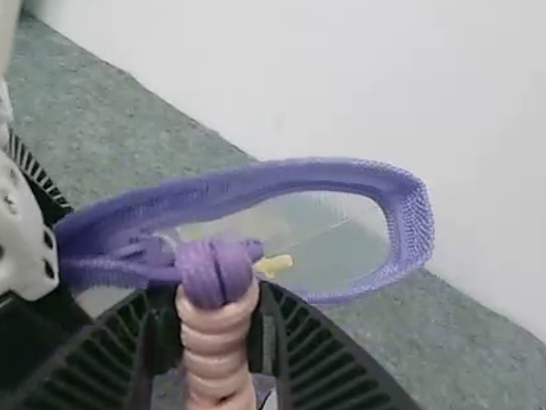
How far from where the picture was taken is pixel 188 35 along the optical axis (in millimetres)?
532

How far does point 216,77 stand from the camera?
0.54 metres

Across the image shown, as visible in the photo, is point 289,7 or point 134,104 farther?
point 134,104

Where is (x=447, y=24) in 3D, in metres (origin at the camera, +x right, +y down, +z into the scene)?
(0.130, -0.135, 0.445)

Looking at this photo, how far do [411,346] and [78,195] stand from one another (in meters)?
0.27

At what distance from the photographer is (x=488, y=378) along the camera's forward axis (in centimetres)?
45.4

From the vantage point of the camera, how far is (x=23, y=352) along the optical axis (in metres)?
0.14

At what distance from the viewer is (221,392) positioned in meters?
0.13

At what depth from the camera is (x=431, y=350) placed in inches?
17.82

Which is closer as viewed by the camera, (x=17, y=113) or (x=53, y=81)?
(x=17, y=113)

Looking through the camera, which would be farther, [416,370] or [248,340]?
[416,370]

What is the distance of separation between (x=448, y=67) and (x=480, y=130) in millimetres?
56

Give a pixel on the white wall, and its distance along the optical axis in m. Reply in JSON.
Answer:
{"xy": [456, 17], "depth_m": 0.441}

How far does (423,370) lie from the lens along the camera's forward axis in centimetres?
43.3

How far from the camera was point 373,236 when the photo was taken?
535mm

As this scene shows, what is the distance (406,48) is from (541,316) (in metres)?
0.25

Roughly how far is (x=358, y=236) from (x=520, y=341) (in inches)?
6.10

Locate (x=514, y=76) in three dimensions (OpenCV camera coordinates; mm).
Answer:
(178, -95, 442)
